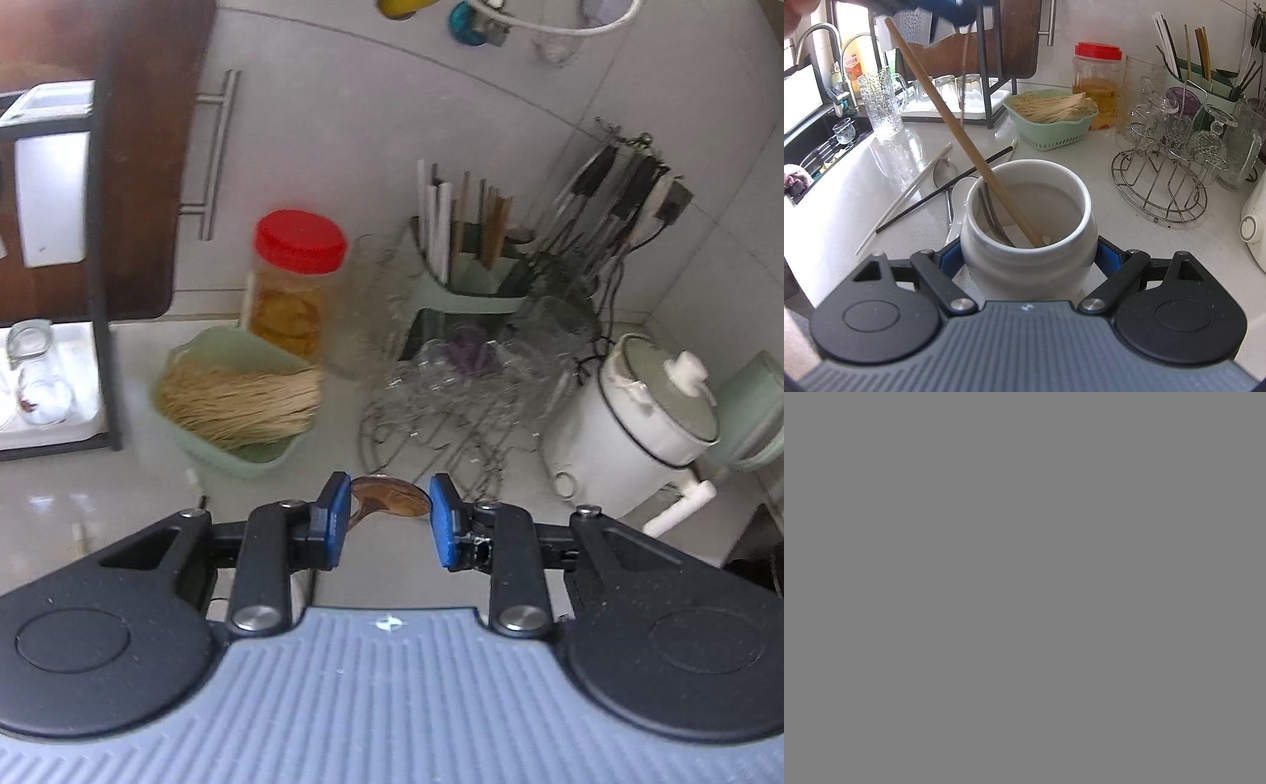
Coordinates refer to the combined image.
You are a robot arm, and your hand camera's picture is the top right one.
(1) Give the depth of the white chopstick seen at column 903, row 194 relative to the camera.
A: 999 millimeters B: 661 millimeters C: 438 millimeters D: 290 millimeters
Solution: D
(2) Tell me the distance from the viewpoint to the white desk seen at column 1101, row 193.
A: 159 millimeters B: 290 millimeters C: 529 millimeters D: 87 millimeters
Solution: B
(3) From this vantage point, how far off is the black chopstick seen at column 926, row 199?
A: 283 millimeters B: 158 millimeters
Solution: A
(4) What's the distance from my viewpoint to the white ceramic jar seen at column 1025, row 260?
A: 87 millimeters B: 61 millimeters C: 43 millimeters
Solution: A
(5) More than 220 millimeters between the camera and the spoon seen at column 945, row 175?
A: Yes B: No
Solution: A
(6) Find out if the metal utensil seen at column 992, row 220 is farther than 300 millimeters from the camera
A: No B: Yes
Solution: A
